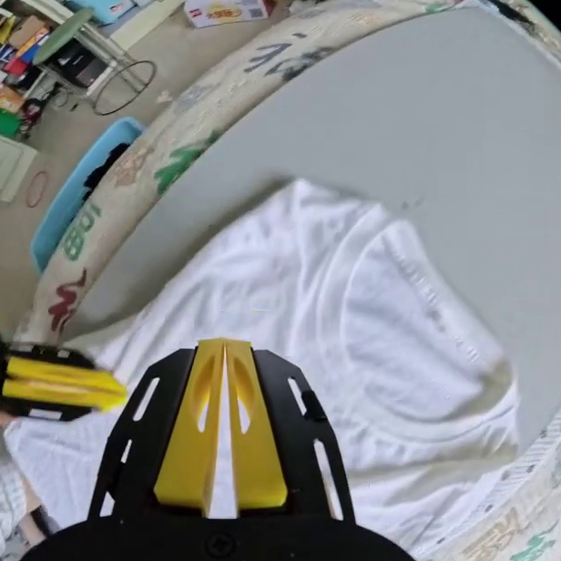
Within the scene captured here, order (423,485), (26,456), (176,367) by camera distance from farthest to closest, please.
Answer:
(26,456) → (423,485) → (176,367)

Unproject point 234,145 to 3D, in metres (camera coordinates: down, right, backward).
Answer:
(-0.150, -0.043, -0.268)

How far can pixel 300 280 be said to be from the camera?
0.233 m

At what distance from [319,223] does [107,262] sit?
10.66 inches

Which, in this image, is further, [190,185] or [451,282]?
[190,185]

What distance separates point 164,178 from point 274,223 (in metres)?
0.171

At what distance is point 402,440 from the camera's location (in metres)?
0.196

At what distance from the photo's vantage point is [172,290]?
0.241 m

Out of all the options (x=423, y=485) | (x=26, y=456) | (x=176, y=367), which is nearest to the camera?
(x=176, y=367)

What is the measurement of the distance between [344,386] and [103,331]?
0.274 metres

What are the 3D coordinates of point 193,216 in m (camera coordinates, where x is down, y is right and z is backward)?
(-0.071, -0.089, -0.264)

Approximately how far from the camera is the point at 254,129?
267 mm

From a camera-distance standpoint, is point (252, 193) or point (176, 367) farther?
point (252, 193)

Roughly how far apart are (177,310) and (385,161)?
0.841ft

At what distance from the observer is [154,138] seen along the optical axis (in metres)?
0.324

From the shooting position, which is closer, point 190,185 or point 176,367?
point 176,367

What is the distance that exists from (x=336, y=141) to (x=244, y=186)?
105mm

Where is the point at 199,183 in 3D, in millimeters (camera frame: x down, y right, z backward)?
(-109, -82, -269)

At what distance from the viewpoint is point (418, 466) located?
18.8 centimetres

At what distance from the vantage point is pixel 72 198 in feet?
2.114

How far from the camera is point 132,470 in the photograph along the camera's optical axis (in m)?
0.046

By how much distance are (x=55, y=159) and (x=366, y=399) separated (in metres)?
1.854

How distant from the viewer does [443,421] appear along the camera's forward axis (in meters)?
0.193
